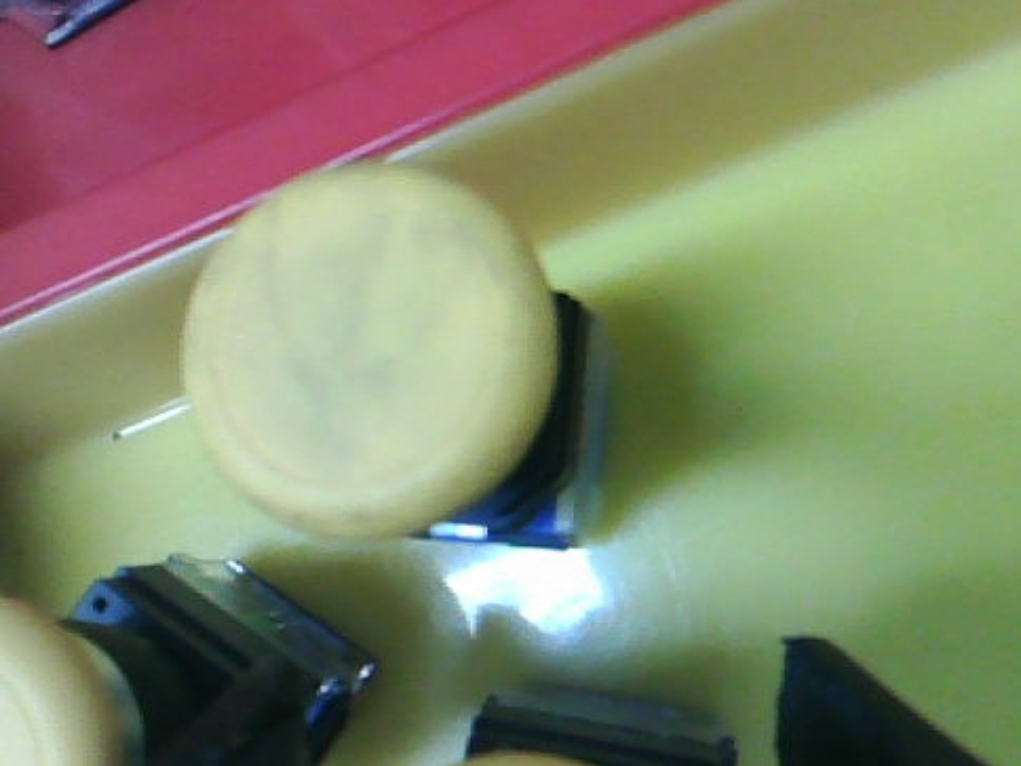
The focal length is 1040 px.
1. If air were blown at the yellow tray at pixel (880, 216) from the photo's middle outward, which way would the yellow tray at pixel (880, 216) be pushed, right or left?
Right.
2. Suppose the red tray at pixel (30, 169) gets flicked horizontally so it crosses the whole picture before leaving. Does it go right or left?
Right.
